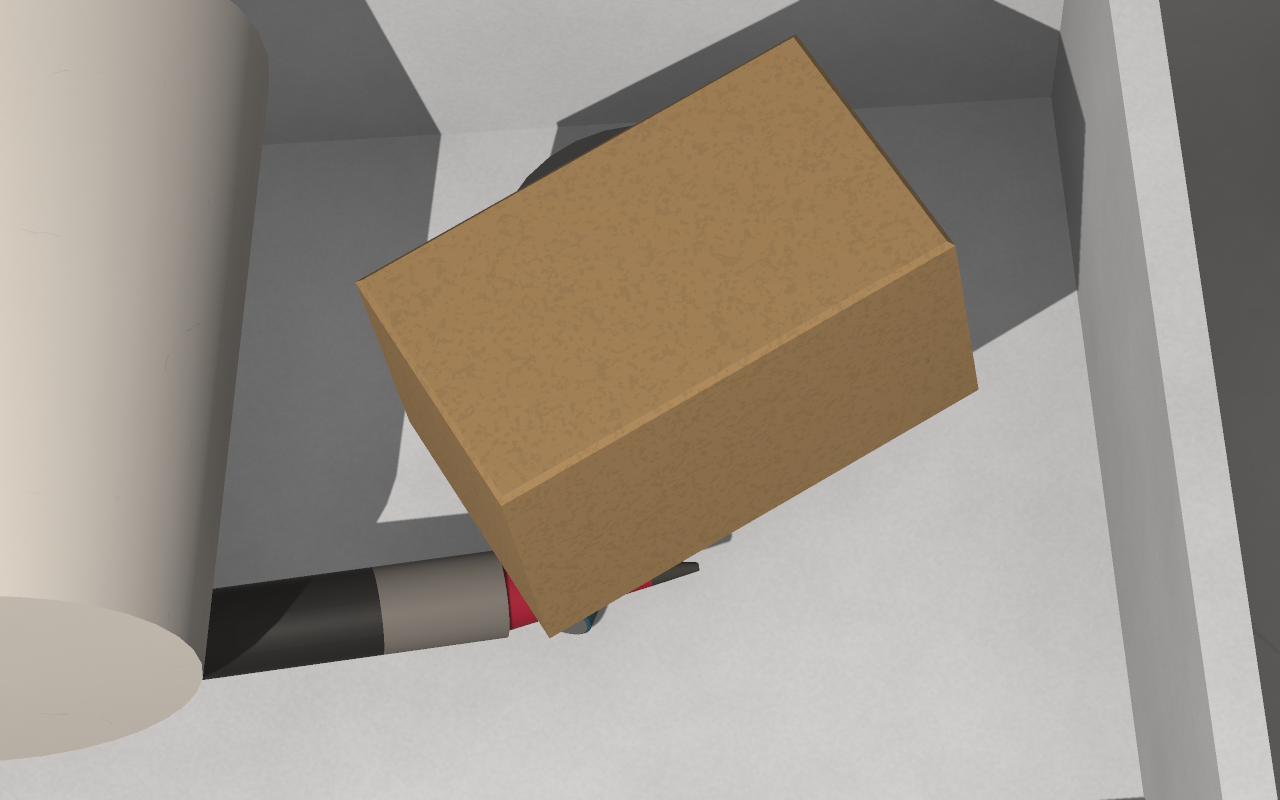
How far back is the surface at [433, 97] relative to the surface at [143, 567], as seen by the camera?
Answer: Close to 12.0 centimeters.
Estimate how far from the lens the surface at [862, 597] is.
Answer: The camera is 67.8 centimeters from the surface at [862, 597].
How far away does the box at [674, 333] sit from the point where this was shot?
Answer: Depth: 60.7 centimeters.
